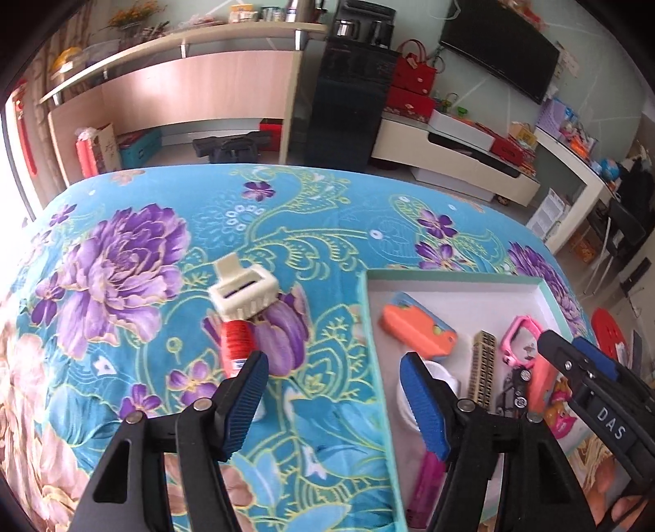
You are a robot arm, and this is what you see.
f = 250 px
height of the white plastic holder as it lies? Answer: It stands 0.027 metres high.
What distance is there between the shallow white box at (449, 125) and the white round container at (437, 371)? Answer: About 1.415 metres apart.
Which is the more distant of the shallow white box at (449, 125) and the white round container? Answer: The shallow white box is the more distant one.
